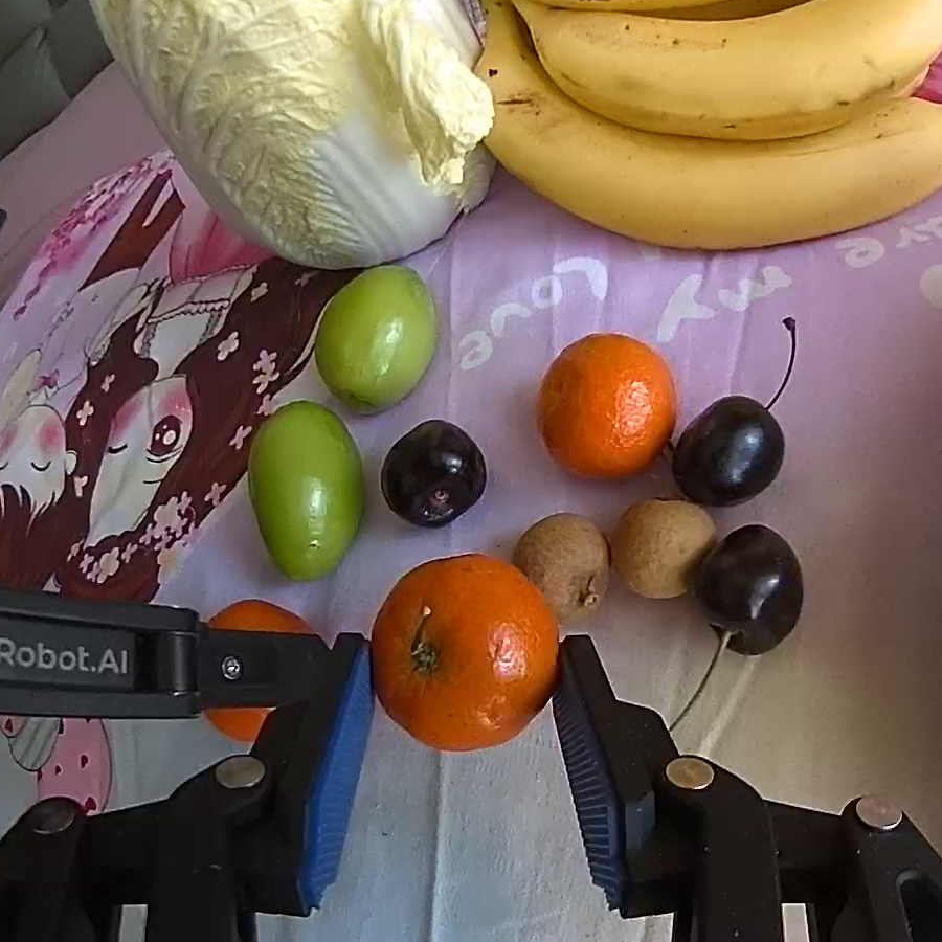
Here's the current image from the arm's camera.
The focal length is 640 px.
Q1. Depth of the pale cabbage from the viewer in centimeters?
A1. 12.8 cm

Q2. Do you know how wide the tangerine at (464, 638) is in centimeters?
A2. 3.4 cm

